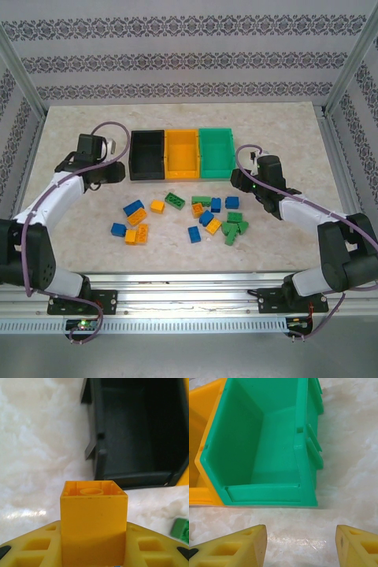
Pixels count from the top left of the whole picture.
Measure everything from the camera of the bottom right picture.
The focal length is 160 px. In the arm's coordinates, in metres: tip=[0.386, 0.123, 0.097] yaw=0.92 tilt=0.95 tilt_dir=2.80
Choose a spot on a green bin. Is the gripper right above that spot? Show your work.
Green bin: pixel (261, 445)
Spot straight below the gripper: (332, 538)
Error right in the image ~ -0.101 m
Error up in the image ~ 0.141 m
Image right, in the arm's axes = (cos(yaw), sin(yaw)) = (cos(0.92), sin(0.92)) = (0.606, 0.796)
Image up, in the arm's axes = (-sin(yaw), cos(yaw)) = (-0.796, 0.606)
Move = error right * image right + error up * image up = -0.101 * (0.606, 0.796) + 0.141 * (-0.796, 0.606) = (-0.173, 0.005) m
Target = tip + move = (0.386, 0.123) + (-0.173, 0.005) = (0.213, 0.128) m
Length of the move = sqrt((-0.173)**2 + 0.005**2) = 0.173 m
Lined up (within 0.02 m)? 0.173 >= 0.02, so no
